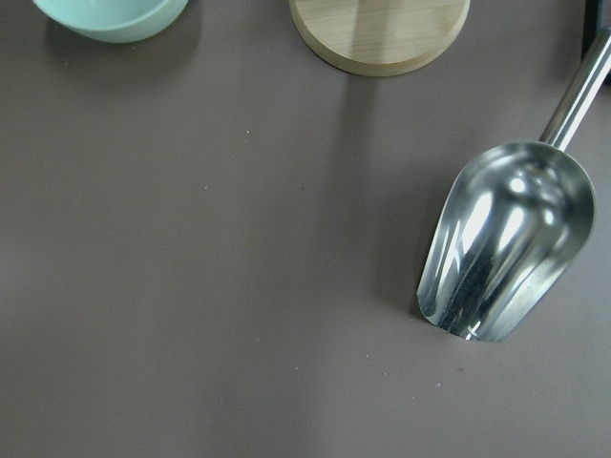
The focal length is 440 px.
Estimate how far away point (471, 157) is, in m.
0.354
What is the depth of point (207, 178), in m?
0.358
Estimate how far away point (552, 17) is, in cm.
36.5
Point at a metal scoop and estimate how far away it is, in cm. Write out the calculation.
Position in the image: (516, 219)
Endpoints: (490, 150), (588, 234)
Span in the image = √((588 - 490)² + (234 - 150)²) = 129 px
Physical span ≈ 8.7 cm
Distance from the camera = focal length · physical span / span in the image = 440 · 8.7 / 129 = 29.7 cm
